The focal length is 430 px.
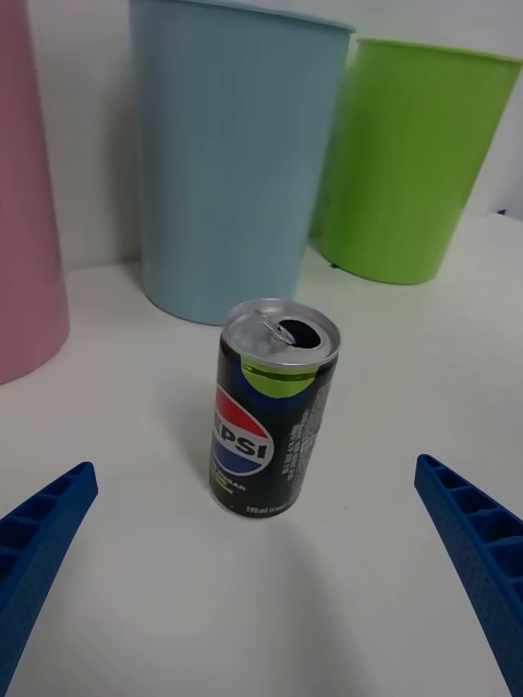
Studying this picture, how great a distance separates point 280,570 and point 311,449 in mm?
58

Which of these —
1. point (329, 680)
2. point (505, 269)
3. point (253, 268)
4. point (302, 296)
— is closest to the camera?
point (329, 680)

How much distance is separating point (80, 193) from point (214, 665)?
1.261ft

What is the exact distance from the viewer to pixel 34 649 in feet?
0.537

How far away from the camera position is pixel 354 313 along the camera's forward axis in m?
0.421

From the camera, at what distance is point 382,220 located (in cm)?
45.0

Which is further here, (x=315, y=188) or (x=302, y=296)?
(x=302, y=296)

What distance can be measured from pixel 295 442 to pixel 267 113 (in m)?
0.213

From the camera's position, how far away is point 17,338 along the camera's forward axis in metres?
0.277

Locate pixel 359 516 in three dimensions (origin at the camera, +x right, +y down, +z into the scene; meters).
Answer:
(0.053, 0.089, 0.228)

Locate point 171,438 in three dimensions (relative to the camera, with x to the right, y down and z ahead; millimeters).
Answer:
(-54, 54, 263)

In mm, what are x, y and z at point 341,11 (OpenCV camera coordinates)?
(83, -346, 432)

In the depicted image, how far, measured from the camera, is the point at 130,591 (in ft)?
0.605

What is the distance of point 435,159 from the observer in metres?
0.410

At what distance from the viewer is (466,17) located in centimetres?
51.7

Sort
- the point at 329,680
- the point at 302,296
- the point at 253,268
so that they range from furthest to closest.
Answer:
the point at 302,296, the point at 253,268, the point at 329,680

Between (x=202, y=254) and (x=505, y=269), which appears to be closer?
(x=202, y=254)

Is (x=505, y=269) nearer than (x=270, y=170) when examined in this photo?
No

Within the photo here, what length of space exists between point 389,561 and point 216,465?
9.7 centimetres

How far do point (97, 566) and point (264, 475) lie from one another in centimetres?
8.5

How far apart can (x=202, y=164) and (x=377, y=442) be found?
0.222m

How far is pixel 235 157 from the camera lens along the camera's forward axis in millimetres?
291

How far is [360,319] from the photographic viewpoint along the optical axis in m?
0.412
